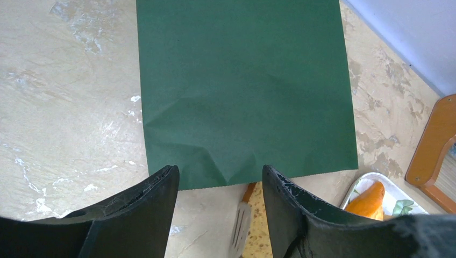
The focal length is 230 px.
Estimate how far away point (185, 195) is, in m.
0.292
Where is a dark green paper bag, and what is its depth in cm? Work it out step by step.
Pixel: (247, 107)
Edges: (142, 96), (348, 79)
Size in pixels = sqrt((348 - 142)^2 + (96 - 79)^2) = 207 px
Physical size: about 23.4 cm
Distance = focal length * physical size / size in pixels = 230 * 23.4 / 207 = 26.0 cm
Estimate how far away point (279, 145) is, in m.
0.248
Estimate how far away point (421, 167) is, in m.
0.383
